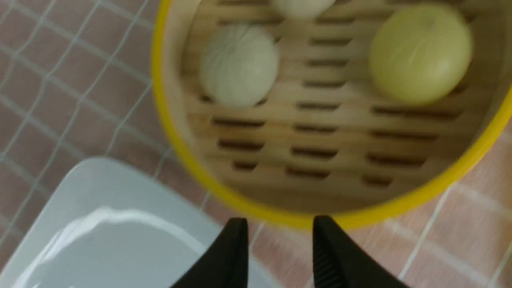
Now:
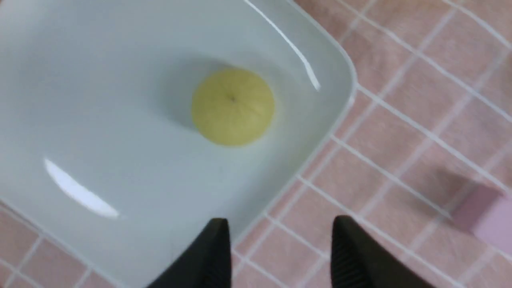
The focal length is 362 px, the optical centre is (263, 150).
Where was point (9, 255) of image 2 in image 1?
out of view
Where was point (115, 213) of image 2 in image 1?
out of view
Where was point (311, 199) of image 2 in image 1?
out of view
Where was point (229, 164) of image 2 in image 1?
out of view
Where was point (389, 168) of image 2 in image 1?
out of view
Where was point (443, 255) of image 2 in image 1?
out of view
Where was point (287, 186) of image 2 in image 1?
out of view
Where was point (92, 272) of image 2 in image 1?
out of view
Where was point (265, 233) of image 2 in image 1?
out of view
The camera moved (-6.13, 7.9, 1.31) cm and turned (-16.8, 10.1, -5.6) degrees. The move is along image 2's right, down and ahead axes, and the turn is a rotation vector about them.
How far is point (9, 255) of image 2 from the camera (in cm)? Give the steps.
In image 1: out of view, so can't triangulate
Depth by eye ≈ 30.2 cm
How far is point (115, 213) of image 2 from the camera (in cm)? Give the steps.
In image 1: out of view, so can't triangulate
Depth by eye ≈ 28.4 cm
